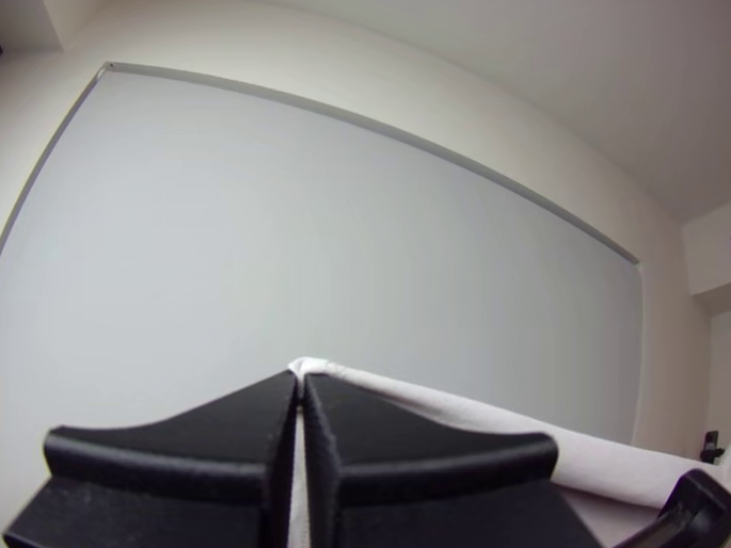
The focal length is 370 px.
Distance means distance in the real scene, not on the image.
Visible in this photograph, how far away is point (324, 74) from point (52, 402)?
1.05 m

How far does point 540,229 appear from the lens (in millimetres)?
952

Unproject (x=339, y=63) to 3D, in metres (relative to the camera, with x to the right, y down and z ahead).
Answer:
(-0.051, -0.612, 0.947)

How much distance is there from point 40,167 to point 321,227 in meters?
0.75

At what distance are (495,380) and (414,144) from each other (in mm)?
624

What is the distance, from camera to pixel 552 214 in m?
0.99

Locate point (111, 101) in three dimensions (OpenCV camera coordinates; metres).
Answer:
(-0.648, -0.473, 0.727)

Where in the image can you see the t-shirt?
(613,467)

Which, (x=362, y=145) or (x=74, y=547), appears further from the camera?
(x=362, y=145)

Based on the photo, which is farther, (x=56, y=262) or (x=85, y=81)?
(x=85, y=81)

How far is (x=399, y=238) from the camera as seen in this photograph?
0.81 m

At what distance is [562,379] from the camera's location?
2.751 feet

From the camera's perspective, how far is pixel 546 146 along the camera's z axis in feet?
3.58

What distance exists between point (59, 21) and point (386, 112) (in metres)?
1.10

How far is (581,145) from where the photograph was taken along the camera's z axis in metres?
1.18

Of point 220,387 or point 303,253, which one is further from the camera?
point 303,253

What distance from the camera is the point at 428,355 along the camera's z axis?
749 millimetres

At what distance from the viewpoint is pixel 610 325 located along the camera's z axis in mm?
948
